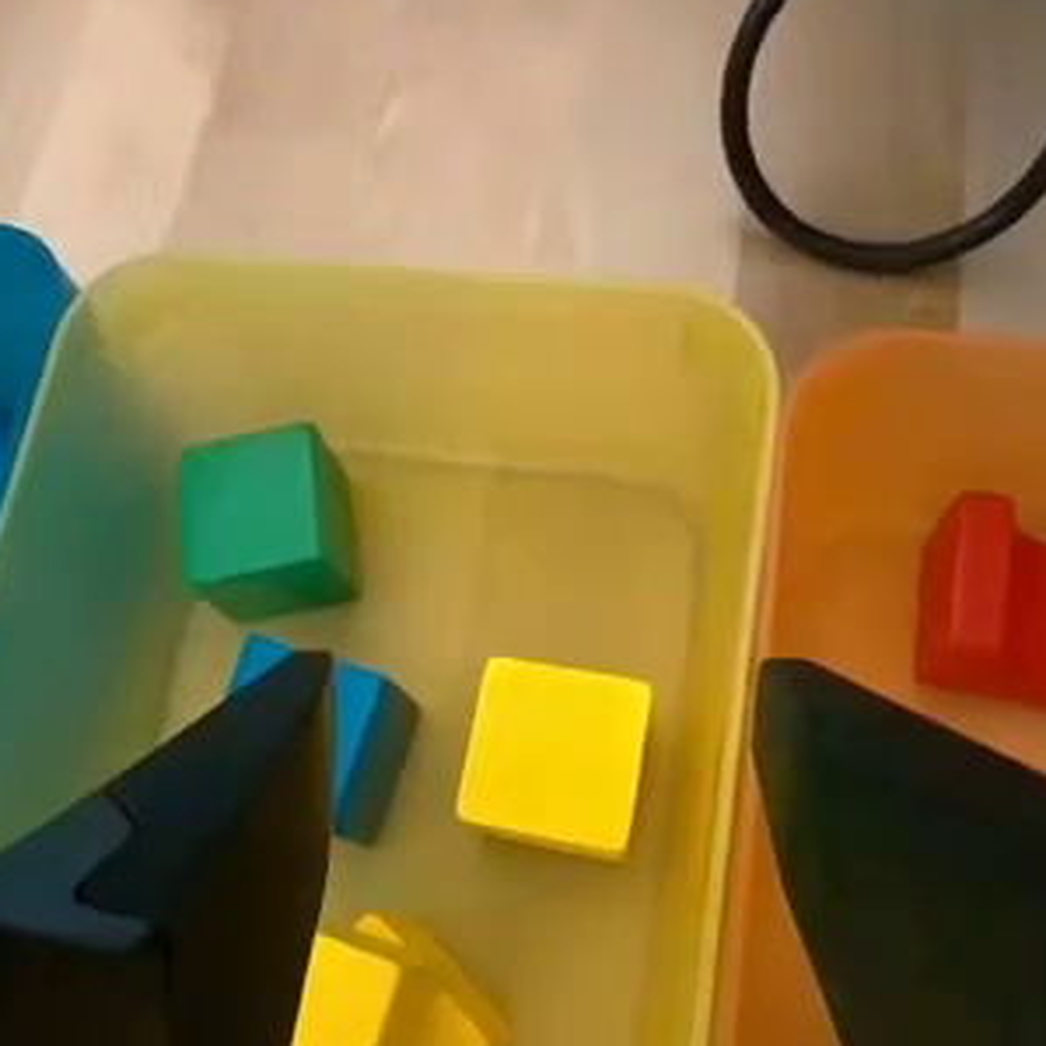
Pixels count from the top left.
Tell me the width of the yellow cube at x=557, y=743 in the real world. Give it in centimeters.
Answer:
2.9 cm or so.
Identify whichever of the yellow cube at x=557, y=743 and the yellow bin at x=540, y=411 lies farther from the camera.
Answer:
The yellow bin sits farther back.
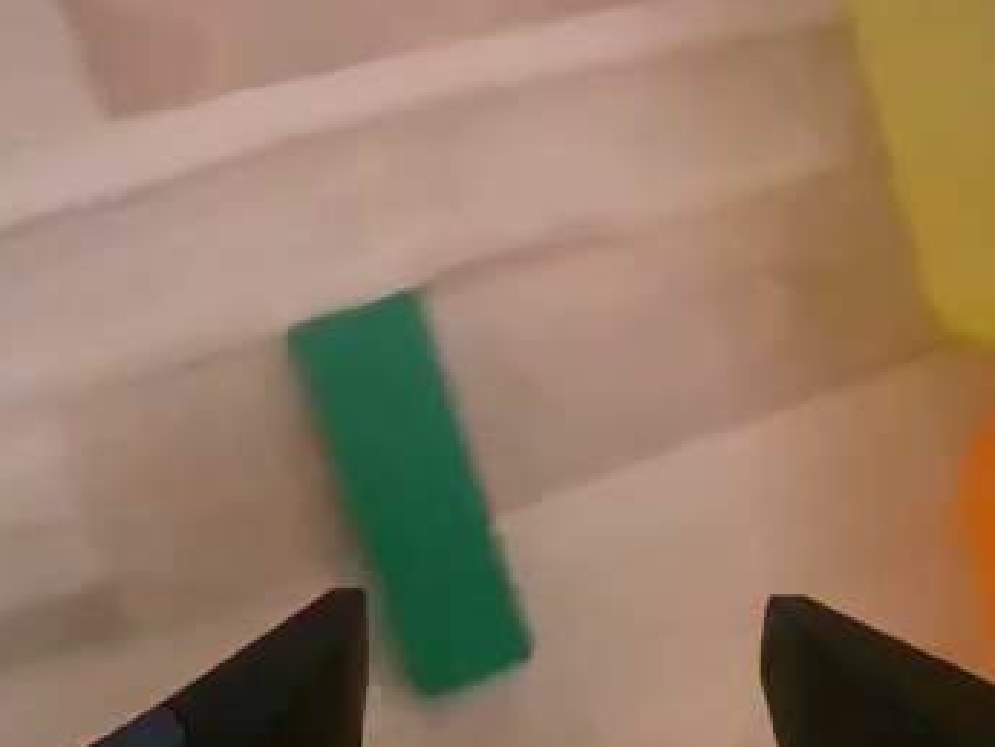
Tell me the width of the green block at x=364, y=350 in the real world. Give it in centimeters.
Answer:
2.6 cm or so.
